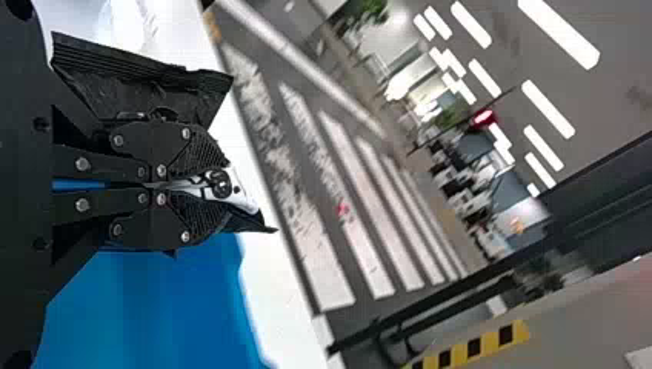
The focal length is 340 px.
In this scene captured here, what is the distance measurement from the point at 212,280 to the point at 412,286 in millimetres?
3135

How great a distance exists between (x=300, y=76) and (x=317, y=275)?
9.913ft

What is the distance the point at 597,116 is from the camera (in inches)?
171.54

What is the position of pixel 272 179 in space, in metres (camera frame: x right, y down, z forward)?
(-0.379, -0.026, 2.177)

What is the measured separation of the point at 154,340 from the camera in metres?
0.262

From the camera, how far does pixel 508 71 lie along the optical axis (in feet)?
21.708

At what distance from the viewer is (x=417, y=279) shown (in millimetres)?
3384

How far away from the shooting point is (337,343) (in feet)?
4.952

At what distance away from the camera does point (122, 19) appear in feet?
1.534

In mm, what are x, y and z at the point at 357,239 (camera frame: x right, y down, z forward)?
(216, 460, 2743)

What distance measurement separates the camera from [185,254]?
291mm

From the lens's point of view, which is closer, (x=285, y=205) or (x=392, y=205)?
(x=285, y=205)

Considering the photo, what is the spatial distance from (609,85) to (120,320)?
4.826 meters

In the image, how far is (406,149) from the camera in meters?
7.358

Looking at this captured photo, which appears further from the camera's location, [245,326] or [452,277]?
[452,277]

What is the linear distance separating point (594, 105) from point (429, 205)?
3181 mm

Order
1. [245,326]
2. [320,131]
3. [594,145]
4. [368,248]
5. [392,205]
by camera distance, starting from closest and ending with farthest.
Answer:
[245,326]
[368,248]
[320,131]
[392,205]
[594,145]

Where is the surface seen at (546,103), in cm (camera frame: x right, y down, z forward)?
(370.0, -136.4, 569.0)

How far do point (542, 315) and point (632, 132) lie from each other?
3.403 meters

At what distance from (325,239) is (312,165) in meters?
0.794

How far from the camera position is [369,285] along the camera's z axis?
2438 mm

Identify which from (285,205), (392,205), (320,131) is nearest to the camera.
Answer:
(285,205)

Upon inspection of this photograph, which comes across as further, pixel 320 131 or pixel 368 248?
pixel 320 131
